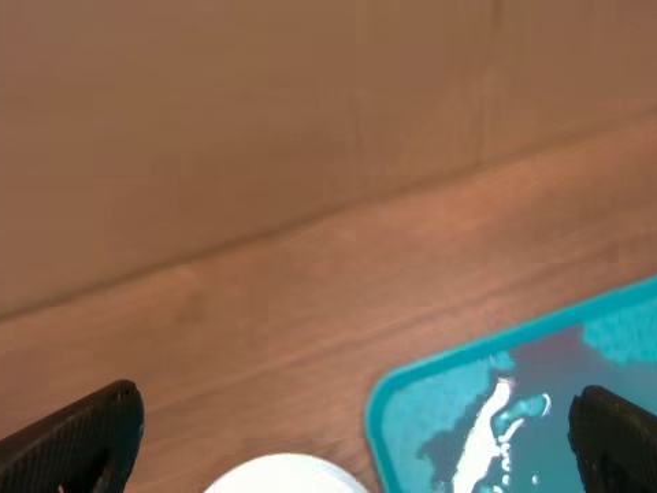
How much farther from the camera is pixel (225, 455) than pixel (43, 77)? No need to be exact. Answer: Estimated 7 centimetres.
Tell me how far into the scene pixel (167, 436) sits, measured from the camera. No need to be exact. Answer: It's roughly 44 centimetres from the lens.
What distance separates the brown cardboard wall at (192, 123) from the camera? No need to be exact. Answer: Roughly 42 centimetres from the viewpoint.
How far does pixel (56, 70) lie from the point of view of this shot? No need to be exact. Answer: Around 35 centimetres.
